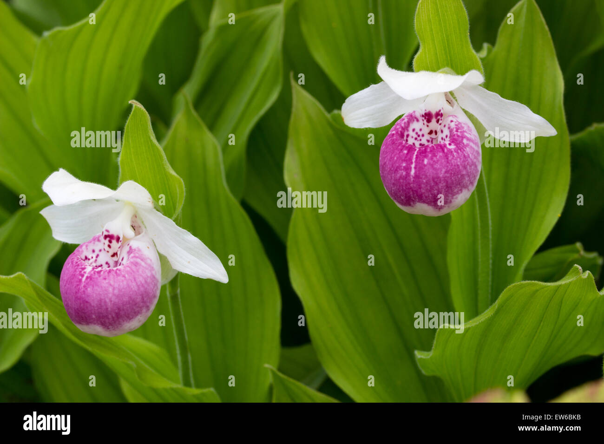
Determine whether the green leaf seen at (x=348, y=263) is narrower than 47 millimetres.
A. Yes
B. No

B

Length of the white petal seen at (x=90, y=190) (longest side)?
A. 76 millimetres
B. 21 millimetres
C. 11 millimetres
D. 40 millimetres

D

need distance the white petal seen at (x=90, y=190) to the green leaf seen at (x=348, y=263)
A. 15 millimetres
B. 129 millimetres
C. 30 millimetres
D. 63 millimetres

B

